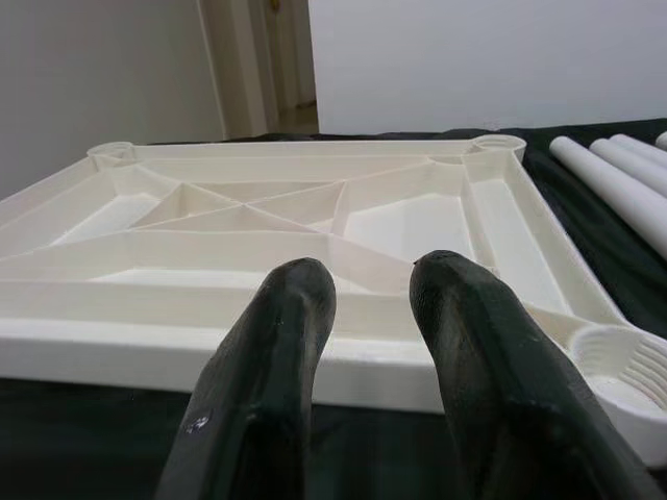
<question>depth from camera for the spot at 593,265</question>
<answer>0.281 meters</answer>
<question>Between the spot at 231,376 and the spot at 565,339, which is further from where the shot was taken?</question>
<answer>the spot at 565,339</answer>
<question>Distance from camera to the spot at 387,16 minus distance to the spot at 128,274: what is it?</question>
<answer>0.233 meters</answer>
